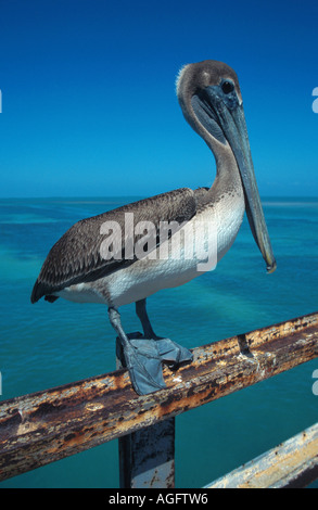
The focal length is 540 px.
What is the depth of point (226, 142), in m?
0.86
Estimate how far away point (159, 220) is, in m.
0.78
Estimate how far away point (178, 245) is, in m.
0.76
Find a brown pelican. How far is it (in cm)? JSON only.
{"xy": [178, 207], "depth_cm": 76.9}
